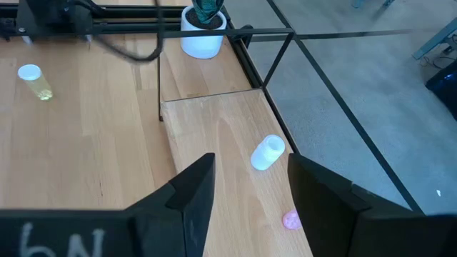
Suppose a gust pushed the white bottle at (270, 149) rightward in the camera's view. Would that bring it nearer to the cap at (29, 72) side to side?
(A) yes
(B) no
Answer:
B
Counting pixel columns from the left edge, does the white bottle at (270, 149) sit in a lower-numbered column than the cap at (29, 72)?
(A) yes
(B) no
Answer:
B
